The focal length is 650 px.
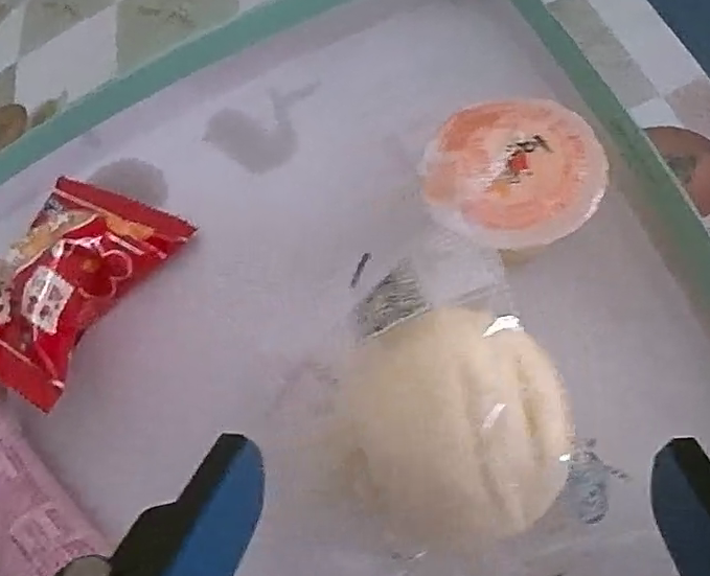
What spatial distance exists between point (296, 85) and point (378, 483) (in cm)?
16.4

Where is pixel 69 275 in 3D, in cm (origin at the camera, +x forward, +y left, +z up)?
(19.7, 9.4, 0.4)

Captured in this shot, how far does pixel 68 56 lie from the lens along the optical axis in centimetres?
29.8

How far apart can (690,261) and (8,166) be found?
260mm

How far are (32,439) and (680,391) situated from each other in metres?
0.22

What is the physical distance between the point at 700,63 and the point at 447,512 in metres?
0.19

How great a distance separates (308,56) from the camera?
24.7cm

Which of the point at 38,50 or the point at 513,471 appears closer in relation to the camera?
the point at 513,471

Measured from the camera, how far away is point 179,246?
0.723 ft

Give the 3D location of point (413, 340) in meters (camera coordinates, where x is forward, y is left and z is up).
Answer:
(0.139, -0.013, -0.011)

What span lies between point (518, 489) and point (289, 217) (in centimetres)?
12.7

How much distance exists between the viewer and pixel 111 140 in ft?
0.82

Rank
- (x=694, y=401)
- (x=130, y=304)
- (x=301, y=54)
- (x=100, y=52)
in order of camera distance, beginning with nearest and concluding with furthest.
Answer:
(x=694, y=401), (x=130, y=304), (x=301, y=54), (x=100, y=52)

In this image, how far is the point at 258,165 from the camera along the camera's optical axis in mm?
233

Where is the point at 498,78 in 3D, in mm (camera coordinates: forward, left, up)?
(219, -50, 75)

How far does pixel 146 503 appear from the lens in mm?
196

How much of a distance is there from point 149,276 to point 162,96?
0.242ft

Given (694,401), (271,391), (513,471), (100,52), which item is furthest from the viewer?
(100,52)

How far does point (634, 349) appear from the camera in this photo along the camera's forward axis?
0.567 ft

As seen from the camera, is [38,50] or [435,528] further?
[38,50]

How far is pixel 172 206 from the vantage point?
9.32 inches

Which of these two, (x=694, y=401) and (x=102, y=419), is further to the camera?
(x=102, y=419)

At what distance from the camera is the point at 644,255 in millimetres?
181
